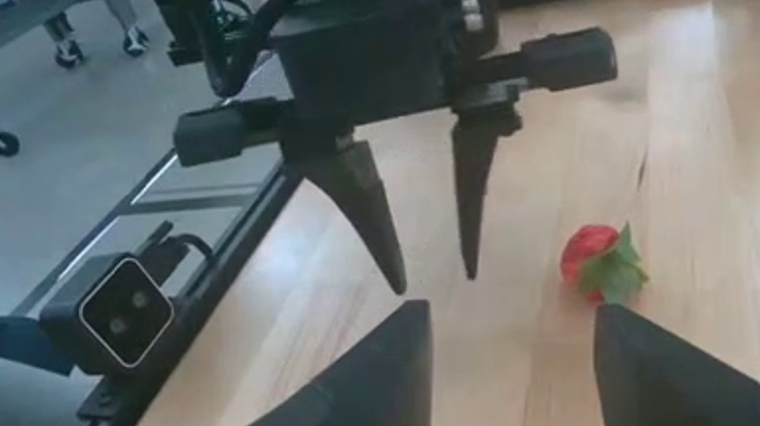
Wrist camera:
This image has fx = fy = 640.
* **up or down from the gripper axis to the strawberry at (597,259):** Down
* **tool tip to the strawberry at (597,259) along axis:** 0.169 m
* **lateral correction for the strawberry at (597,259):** Right
